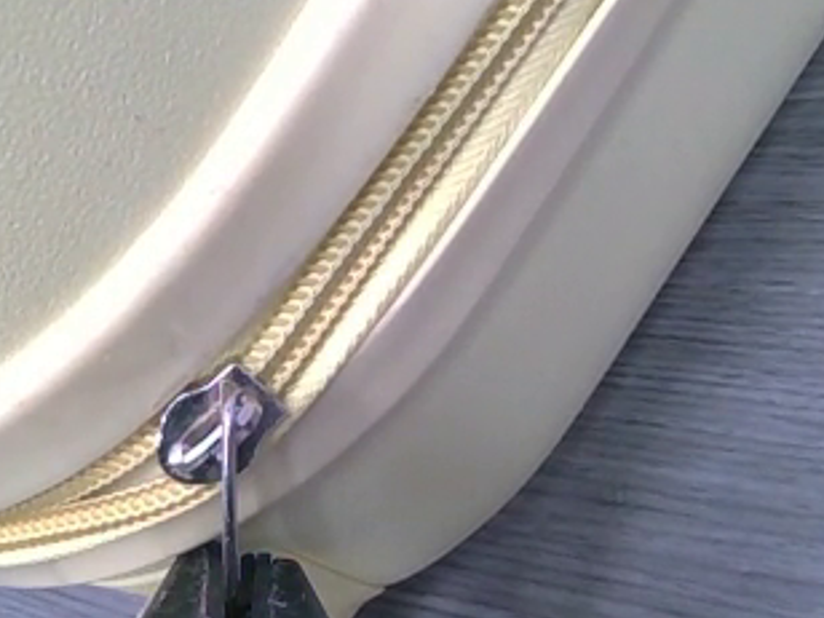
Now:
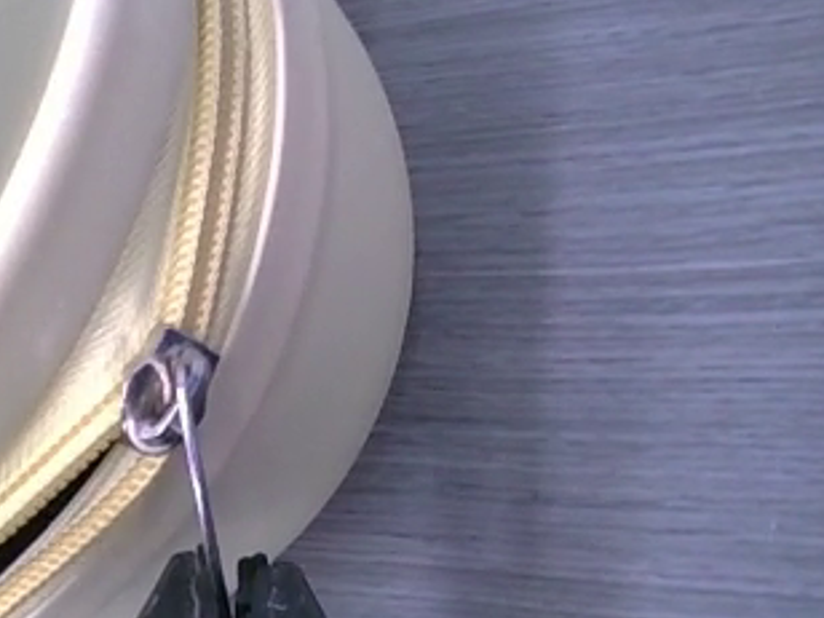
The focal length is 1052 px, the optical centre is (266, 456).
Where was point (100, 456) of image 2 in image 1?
moved
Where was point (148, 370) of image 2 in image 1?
moved
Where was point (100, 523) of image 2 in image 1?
moved
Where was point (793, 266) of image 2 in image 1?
out of view
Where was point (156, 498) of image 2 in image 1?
moved
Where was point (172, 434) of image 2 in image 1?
moved
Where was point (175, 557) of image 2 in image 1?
moved
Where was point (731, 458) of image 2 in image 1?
out of view
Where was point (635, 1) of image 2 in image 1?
out of view
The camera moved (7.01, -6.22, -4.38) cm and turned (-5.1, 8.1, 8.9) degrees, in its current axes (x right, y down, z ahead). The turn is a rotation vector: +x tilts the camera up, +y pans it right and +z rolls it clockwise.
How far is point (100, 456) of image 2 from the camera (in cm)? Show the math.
Match in image 1: it moved, so can't triangulate
Estimated depth: about 12.6 cm
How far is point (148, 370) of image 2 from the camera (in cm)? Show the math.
Match in image 1: it moved, so can't triangulate
Estimated depth: about 11.7 cm
